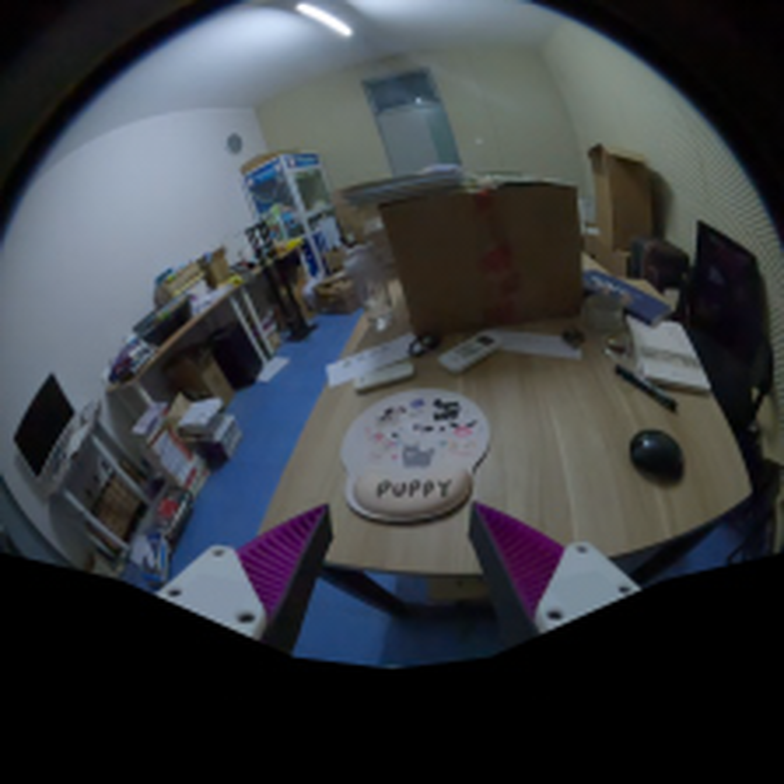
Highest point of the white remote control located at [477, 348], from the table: 17 mm
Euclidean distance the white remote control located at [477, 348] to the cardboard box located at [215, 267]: 2434 mm
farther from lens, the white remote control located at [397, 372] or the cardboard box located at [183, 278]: the cardboard box
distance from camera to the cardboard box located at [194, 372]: 1834 mm
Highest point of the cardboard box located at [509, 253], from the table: 301 mm
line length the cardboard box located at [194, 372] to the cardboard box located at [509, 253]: 2090 mm
